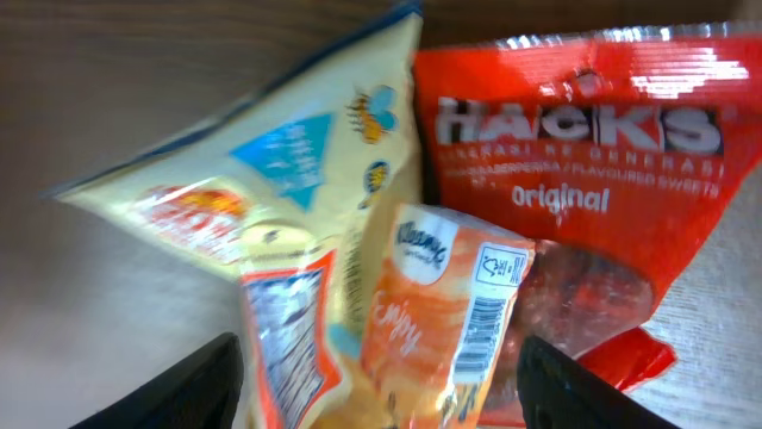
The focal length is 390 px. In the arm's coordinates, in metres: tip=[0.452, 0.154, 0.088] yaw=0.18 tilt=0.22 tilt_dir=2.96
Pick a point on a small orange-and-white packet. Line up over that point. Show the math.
Small orange-and-white packet: at (458, 261)
Spot straight below the gripper: (403, 271)
Gap right in the picture ≈ 0.018 m
Gap up in the picture ≈ 0.008 m
Picture right, in the arm's axes = (cos(yaw), sin(yaw)) = (cos(0.18), sin(0.18)) = (0.984, 0.179)
Picture up, in the arm's axes = (-sin(yaw), cos(yaw)) = (-0.179, 0.984)
Move = gap right * picture right + gap up * picture up = 0.018 * (0.984, 0.179) + 0.008 * (-0.179, 0.984) = (0.016, 0.011) m
Goal = tip + move = (0.452, 0.154) + (0.016, 0.011) = (0.468, 0.165) m
Distance to move = sqrt(0.016^2 + 0.011^2) = 0.019 m
Lined up already (within 0.02 m)? 0.019 < 0.02, so yes
